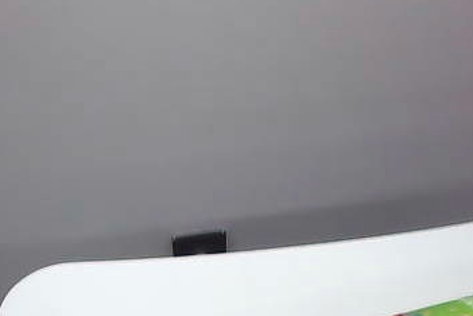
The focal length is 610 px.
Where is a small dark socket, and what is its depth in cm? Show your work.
Location: (200, 243)
Opposite edges: (171, 244), (226, 241)
Span in the image = √((226 − 171)² + (244 − 241)²) = 55 px
Actual span ≈ 8.7 cm
Distance from the camera = focal length × actual span / span in the image = 610 × 8.7 / 55 = 96.5 cm
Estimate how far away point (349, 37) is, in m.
0.786
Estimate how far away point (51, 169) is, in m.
0.847
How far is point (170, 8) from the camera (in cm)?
73.4
